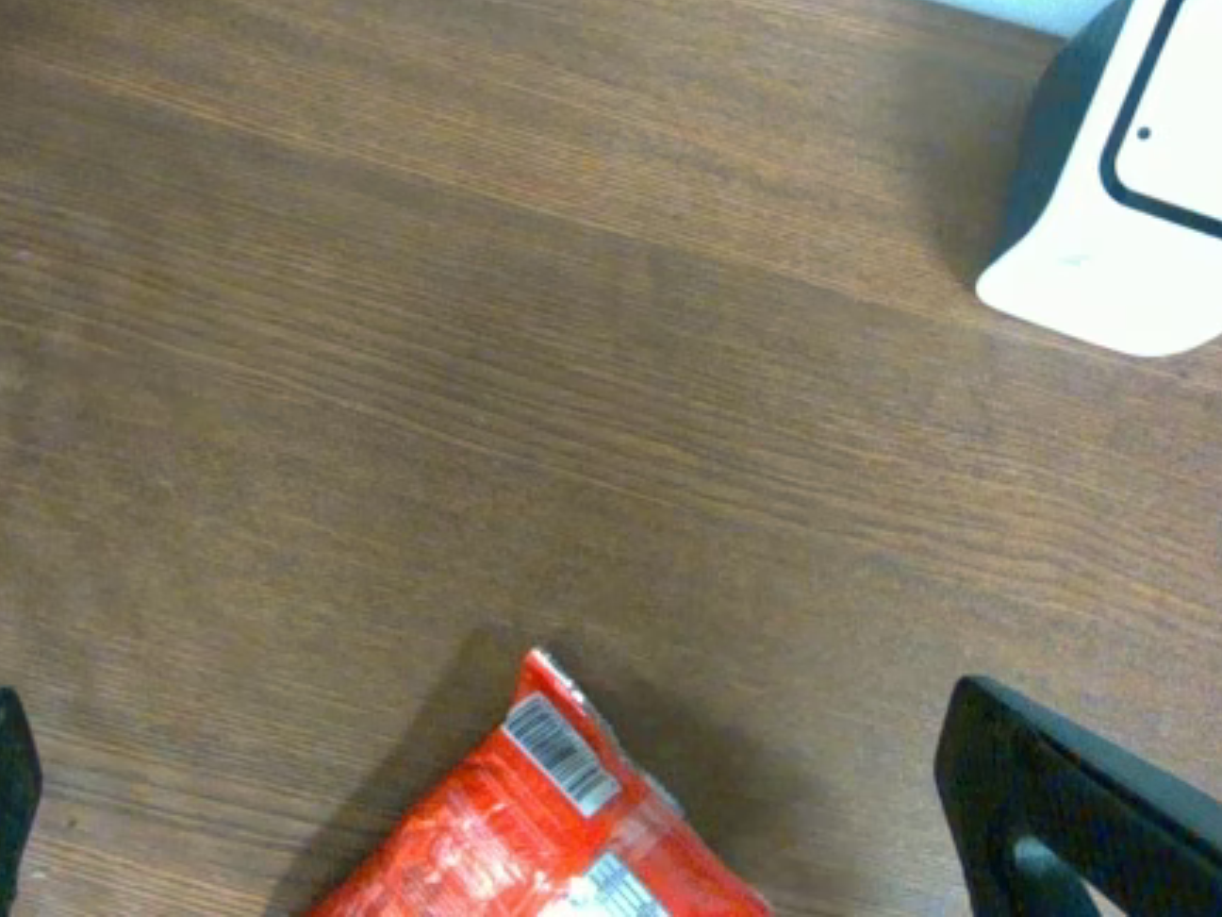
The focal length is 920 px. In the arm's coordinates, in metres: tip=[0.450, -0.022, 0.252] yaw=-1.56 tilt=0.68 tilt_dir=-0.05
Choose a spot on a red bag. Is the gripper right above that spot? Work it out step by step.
Red bag: pixel (544, 833)
Where the gripper would land: (457, 649)
Error right in the image ≈ 0.029 m
Error up in the image ≈ -0.056 m
Image right, in the arm's axes = (cos(yaw), sin(yaw)) = (cos(-1.56), sin(-1.56)) = (0.011, -1.000)
Image up, in the arm's axes = (-sin(yaw), cos(yaw)) = (1.000, 0.011)
Move = error right × image right + error up × image up = 0.029 × (0.011, -1.000) + (-0.056) × (1.000, 0.011) = (-0.056, -0.030) m
New position = tip + move = (0.450, -0.022) + (-0.056, -0.030) = (0.394, -0.052) m
Distance to move = √((-0.056)² + (-0.030)²) = 0.064 m
Lined up (within 0.02 m)? 0.064 ≥ 0.02, so no
